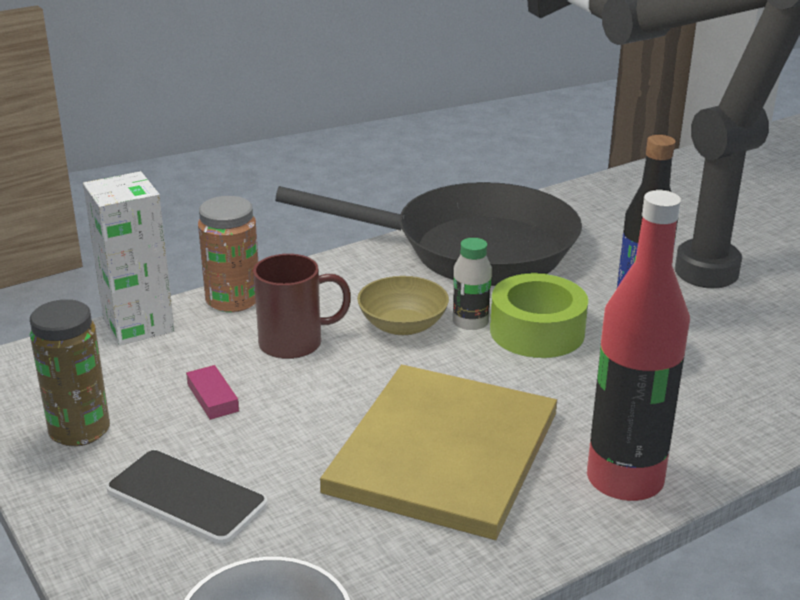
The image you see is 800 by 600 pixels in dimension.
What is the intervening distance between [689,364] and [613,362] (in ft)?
0.979

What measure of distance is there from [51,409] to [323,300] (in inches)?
15.38

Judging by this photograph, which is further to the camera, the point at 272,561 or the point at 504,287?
the point at 504,287

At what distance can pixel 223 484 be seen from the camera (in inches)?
43.24

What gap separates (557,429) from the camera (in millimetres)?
1189

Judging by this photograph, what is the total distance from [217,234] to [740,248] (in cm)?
70.1

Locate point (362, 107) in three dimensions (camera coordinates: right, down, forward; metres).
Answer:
(-0.135, -0.695, 4.131)

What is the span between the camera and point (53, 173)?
119.83 inches

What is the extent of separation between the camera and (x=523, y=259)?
149.9 cm

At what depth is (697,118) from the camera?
1.369m

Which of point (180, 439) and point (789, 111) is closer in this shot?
point (180, 439)

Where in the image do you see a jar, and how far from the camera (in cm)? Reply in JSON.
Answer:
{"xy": [69, 372], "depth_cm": 110.9}

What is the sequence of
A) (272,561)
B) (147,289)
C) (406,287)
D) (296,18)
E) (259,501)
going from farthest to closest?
(296,18) → (406,287) → (147,289) → (259,501) → (272,561)

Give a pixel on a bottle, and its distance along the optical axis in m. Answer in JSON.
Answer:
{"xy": [640, 364], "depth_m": 1.014}

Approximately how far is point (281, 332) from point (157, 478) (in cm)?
24.6

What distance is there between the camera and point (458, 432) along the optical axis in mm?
1151

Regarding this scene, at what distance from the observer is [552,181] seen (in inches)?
146.73

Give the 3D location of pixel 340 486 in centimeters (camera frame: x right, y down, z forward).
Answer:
(-5.6, 17.7, 108.4)

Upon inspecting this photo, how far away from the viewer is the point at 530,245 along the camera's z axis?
1533 mm
